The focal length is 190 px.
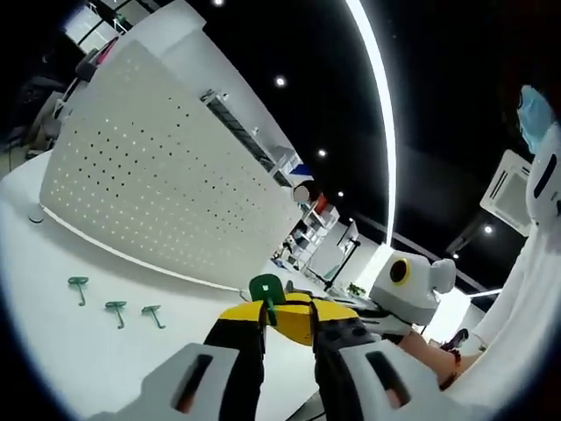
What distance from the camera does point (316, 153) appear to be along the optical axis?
4004 millimetres

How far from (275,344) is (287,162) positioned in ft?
9.65

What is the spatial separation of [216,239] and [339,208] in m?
5.59

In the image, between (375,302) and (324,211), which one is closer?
(375,302)

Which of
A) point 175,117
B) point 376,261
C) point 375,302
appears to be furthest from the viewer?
point 376,261

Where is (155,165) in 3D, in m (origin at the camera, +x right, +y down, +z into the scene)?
(-0.248, -0.095, 0.283)

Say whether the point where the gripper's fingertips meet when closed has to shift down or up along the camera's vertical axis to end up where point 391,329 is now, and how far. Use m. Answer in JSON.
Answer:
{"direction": "down", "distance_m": 0.044}

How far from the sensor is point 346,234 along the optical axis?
6.826 feet

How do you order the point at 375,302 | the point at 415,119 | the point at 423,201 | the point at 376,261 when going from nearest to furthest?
1. the point at 375,302
2. the point at 415,119
3. the point at 423,201
4. the point at 376,261

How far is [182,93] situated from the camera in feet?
0.83

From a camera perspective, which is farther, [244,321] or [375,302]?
[375,302]

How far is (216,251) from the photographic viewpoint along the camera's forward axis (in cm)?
47.7

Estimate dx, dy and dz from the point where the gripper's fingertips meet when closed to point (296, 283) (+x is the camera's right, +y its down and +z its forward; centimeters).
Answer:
(9.5, 49.0, 126.2)

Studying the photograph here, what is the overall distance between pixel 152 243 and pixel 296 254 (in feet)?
15.01

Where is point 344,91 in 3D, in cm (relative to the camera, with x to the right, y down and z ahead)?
(84.8, -173.9, 209.9)

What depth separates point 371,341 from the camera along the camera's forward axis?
0.199 ft

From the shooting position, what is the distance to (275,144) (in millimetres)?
3424

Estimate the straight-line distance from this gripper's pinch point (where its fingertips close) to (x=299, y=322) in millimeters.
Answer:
29

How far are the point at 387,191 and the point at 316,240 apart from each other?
2339 millimetres

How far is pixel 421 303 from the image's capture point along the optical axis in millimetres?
118

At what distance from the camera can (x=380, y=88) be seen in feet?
4.03

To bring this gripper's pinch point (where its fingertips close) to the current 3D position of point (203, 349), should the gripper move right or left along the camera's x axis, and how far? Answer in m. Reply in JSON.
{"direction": "left", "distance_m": 0.030}

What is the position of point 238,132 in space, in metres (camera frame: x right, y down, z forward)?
(-0.700, -1.247, 2.568)

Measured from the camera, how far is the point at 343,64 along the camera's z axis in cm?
168.0

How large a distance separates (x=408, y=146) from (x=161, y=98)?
9.536 feet

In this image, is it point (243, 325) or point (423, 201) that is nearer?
point (243, 325)

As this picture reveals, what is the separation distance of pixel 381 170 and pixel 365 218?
89.86 inches
